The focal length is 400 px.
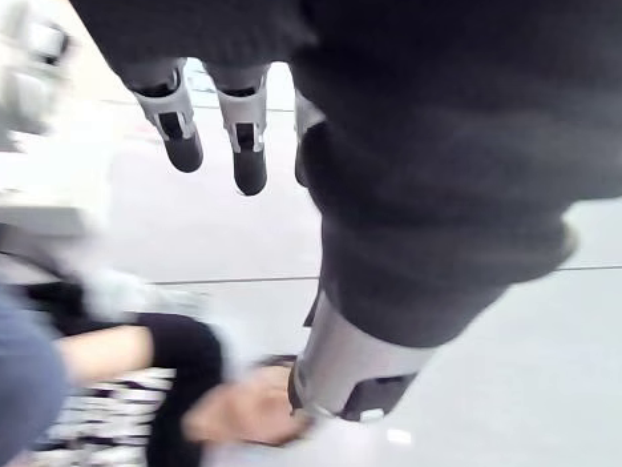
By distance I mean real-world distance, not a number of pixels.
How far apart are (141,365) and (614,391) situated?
1.044 metres

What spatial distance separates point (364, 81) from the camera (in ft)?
0.203

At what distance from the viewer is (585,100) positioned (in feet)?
0.192

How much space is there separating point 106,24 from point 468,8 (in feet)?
0.235

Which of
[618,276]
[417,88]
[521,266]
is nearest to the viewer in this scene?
[417,88]

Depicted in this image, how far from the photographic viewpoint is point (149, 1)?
72 millimetres

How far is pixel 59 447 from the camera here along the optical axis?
2.256 feet

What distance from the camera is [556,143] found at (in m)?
0.065

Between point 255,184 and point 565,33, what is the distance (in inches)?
7.21

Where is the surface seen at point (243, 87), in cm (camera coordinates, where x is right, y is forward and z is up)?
(-2.4, 14.5, 5.2)

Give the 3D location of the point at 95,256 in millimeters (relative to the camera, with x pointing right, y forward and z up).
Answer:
(-495, 901, -52)

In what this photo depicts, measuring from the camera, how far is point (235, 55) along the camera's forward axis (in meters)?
0.089

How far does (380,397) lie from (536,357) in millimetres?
961

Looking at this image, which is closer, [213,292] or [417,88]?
[417,88]

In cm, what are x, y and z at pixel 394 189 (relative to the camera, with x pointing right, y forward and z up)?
(1.5, 7.5, 0.8)

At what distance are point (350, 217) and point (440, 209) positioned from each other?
1.8 cm

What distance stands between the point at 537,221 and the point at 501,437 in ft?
3.202

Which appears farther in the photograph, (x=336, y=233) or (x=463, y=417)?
(x=463, y=417)

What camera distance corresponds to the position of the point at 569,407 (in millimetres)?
922

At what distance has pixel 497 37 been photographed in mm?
51

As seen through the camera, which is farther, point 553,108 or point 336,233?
point 336,233

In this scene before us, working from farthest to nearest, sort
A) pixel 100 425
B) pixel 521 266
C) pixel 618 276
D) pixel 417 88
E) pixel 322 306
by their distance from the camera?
pixel 618 276 > pixel 100 425 > pixel 322 306 > pixel 521 266 > pixel 417 88

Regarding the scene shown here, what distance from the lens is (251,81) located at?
0.472 ft
